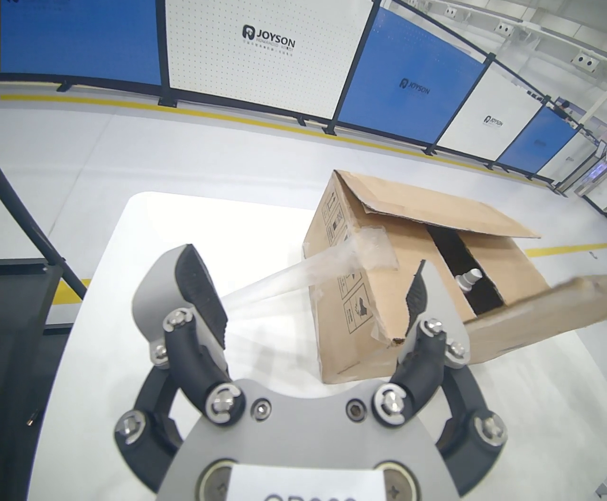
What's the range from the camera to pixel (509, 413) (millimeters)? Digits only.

330

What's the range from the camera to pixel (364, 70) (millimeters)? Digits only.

1918

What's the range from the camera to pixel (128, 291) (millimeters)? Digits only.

290

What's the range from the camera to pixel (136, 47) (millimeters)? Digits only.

1426

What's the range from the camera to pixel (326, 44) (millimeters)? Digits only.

1706

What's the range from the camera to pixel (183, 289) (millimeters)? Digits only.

87

